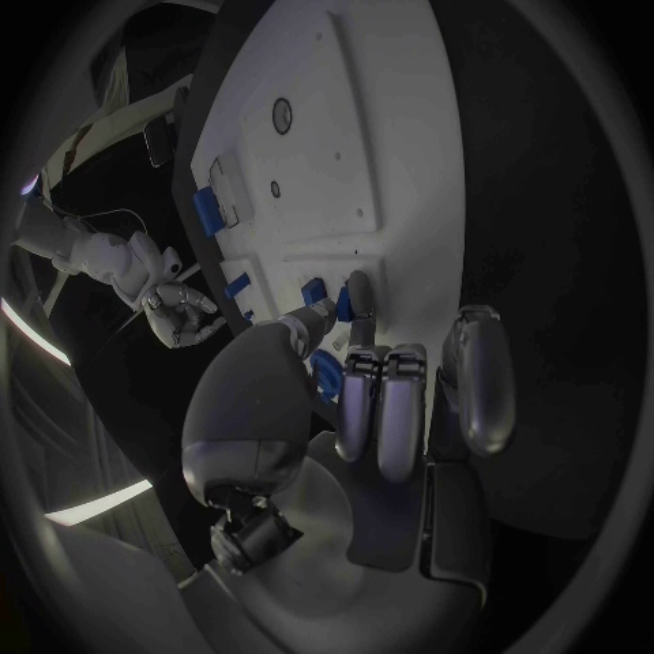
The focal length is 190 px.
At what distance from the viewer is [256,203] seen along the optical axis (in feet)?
0.592

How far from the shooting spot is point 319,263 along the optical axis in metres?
0.154

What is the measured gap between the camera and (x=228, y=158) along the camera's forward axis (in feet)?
0.497

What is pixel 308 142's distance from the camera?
0.093 m

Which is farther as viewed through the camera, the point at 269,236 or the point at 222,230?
the point at 222,230

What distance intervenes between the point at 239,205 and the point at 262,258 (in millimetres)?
68

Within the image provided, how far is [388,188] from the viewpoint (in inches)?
3.49

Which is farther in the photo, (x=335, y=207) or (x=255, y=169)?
(x=255, y=169)

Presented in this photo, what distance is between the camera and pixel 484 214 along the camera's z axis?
0.211 feet

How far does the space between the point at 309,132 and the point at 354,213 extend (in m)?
0.050

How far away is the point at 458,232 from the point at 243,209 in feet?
0.672

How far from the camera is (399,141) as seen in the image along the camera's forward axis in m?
0.070

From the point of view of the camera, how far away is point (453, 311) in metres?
0.100

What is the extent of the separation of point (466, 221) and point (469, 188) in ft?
0.047

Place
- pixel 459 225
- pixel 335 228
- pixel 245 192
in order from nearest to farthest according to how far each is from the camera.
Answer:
pixel 459 225, pixel 335 228, pixel 245 192

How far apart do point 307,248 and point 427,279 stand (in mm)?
109

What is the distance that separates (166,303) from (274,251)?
0.245m

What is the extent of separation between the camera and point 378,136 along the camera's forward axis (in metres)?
0.075

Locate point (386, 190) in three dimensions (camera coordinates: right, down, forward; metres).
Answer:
(0.032, -0.061, 0.090)

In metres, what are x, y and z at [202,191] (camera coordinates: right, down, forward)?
(-0.187, -0.159, 0.205)

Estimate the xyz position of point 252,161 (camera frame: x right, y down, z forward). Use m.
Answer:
(-0.072, -0.125, 0.138)

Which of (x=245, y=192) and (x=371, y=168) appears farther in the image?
(x=245, y=192)

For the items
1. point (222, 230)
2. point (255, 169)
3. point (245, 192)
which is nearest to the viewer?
point (255, 169)
